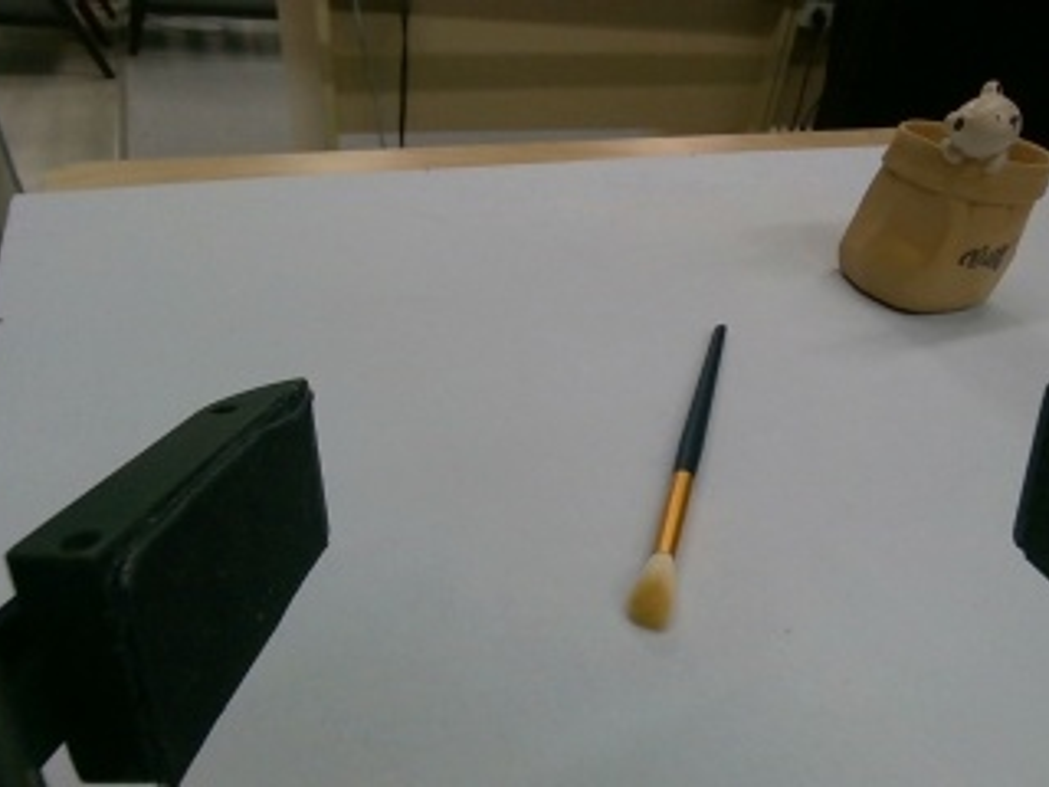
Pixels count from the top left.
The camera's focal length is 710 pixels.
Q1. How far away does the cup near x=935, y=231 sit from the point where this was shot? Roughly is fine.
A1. 0.33 m from the camera.

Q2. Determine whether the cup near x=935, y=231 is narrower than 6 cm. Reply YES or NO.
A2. NO

